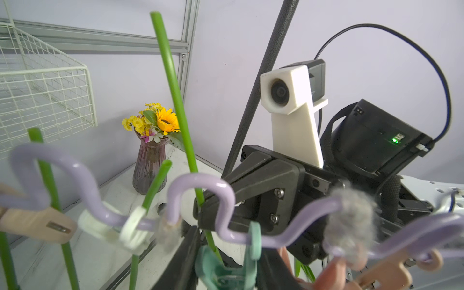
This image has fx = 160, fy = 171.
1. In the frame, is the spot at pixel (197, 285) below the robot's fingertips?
yes
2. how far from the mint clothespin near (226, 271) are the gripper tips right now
approx. 0.017 metres
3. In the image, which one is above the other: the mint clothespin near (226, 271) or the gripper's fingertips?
the gripper's fingertips
